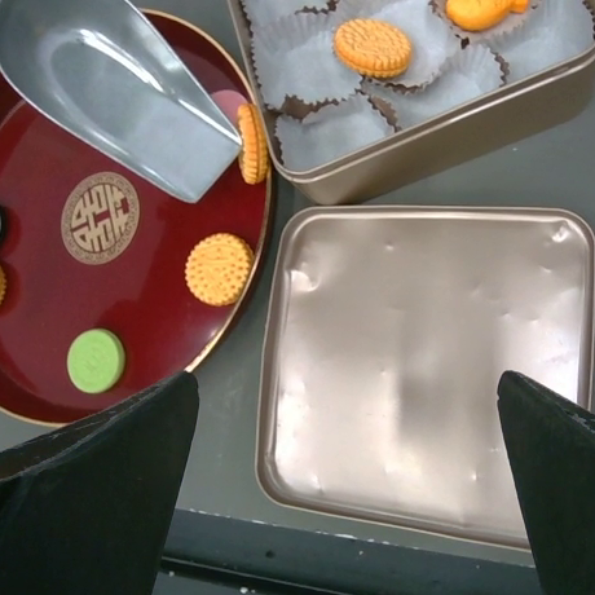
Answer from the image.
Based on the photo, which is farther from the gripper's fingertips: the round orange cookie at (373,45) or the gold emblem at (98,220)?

The gold emblem

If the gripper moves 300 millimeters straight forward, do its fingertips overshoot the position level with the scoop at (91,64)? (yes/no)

Yes

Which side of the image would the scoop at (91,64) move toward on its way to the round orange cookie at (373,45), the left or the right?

Right

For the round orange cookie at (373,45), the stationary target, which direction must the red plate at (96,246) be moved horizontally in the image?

Right

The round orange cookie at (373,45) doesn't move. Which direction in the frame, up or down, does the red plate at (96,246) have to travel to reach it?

Up

